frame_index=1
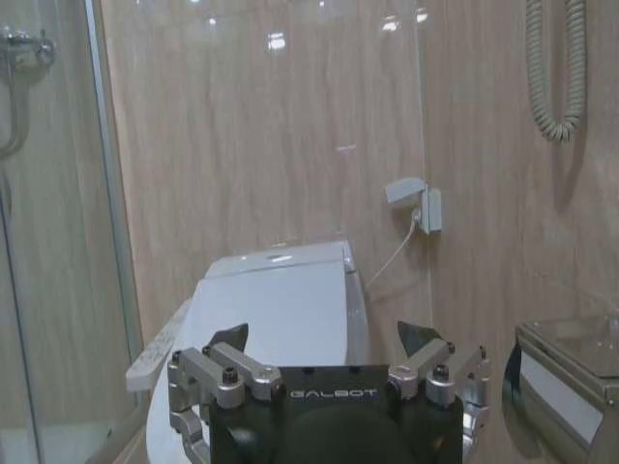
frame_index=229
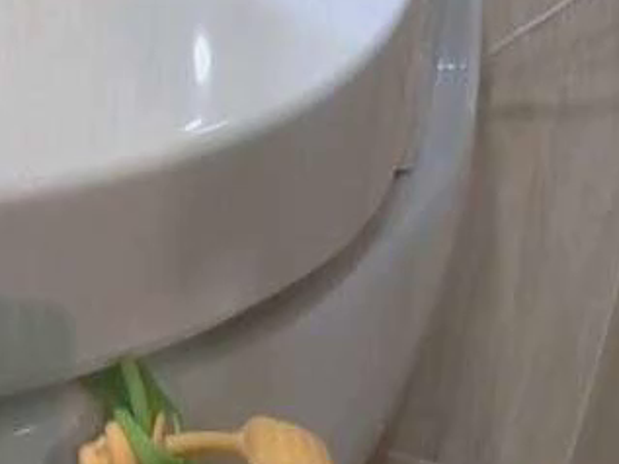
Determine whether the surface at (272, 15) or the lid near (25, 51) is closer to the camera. lid near (25, 51)
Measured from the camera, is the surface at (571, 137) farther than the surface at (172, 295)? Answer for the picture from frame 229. yes
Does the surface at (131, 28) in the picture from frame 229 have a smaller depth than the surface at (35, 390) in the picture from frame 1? yes
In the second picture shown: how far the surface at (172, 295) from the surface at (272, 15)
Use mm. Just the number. 109
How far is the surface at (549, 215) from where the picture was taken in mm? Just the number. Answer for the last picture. 774
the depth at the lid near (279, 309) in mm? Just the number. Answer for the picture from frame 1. 689
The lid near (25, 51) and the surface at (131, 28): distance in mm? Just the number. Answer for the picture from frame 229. 37
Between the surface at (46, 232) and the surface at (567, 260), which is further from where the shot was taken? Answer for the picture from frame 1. surface at (46, 232)
